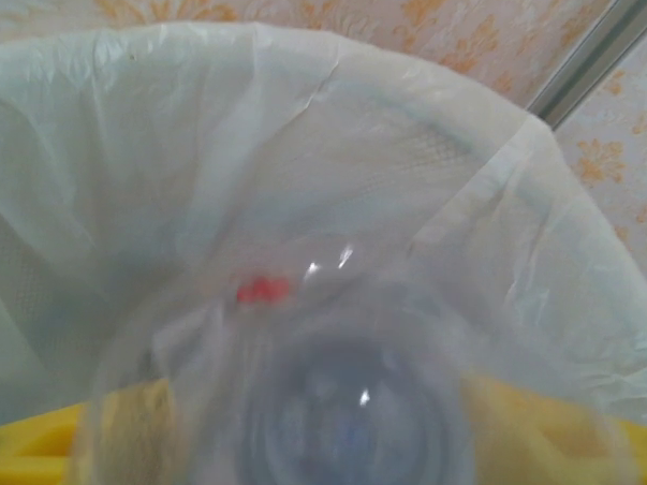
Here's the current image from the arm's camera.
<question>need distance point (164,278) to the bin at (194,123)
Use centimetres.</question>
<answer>Going straight from point (164,278) to the bin at (194,123) covers 12.0 centimeters.</answer>
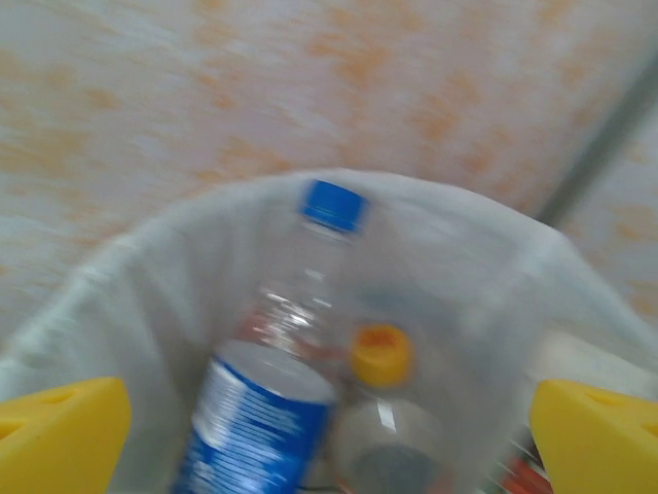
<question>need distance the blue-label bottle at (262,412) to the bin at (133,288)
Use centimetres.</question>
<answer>Going straight from the blue-label bottle at (262,412) to the bin at (133,288) covers 8.9 centimeters.</answer>
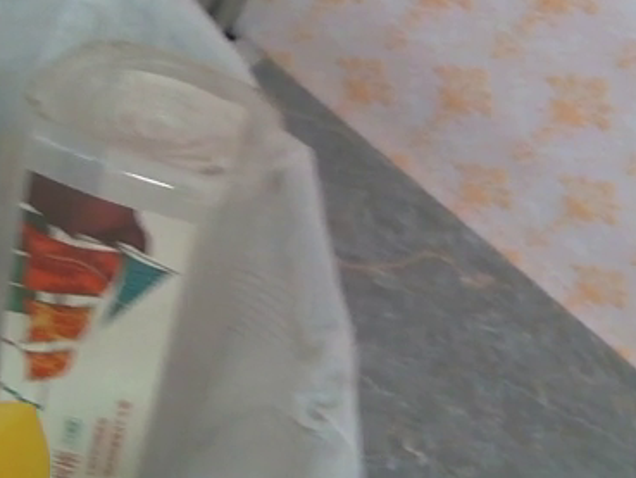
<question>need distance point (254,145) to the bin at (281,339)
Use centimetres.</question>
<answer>Going straight from point (254,145) to the bin at (281,339) covers 5.9 centimeters.</answer>
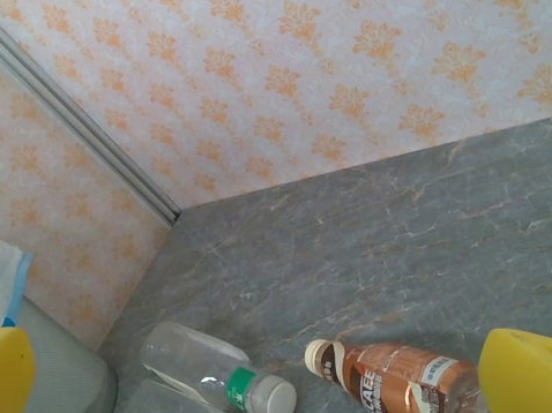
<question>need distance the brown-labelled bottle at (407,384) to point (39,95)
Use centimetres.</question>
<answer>Going straight from the brown-labelled bottle at (407,384) to point (39,95) covers 76.2 centimeters.</answer>
